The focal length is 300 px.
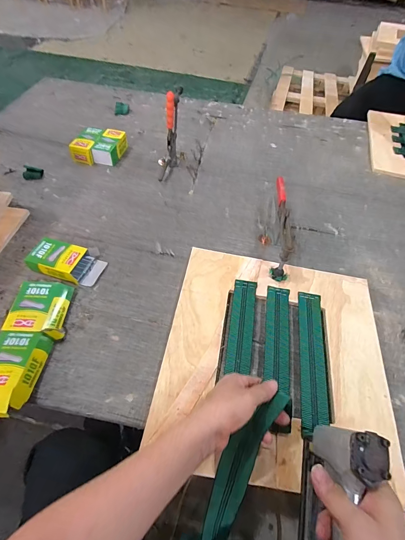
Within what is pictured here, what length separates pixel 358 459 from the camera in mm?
324

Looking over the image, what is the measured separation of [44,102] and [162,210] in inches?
29.60

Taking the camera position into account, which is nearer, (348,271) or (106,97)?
(348,271)

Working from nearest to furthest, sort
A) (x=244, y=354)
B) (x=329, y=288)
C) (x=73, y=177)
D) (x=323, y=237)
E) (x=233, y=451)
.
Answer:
(x=233, y=451)
(x=244, y=354)
(x=329, y=288)
(x=323, y=237)
(x=73, y=177)

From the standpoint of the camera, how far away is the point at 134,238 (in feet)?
2.427

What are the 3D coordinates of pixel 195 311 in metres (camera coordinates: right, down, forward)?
(-0.015, 0.084, 0.609)

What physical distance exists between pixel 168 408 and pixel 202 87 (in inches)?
104.77

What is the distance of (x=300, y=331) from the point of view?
60.3 cm

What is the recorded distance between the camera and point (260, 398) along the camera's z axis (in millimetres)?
419

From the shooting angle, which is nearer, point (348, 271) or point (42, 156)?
point (348, 271)

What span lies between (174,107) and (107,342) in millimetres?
627

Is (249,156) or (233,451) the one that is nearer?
(233,451)

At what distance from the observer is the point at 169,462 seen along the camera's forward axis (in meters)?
0.348

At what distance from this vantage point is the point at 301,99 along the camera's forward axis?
222.2cm

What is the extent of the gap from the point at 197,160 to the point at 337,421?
2.595 feet

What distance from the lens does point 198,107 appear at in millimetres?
1169

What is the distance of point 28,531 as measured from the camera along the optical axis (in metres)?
0.289

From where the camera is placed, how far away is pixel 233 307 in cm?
62.1

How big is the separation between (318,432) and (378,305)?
0.382 m

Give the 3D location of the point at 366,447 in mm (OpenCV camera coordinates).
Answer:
(179, 193, 327)

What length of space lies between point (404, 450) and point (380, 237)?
1.654 ft

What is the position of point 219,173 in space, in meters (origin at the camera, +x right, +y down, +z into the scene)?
(0.053, -0.300, 0.929)

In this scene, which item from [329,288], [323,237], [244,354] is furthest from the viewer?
[323,237]
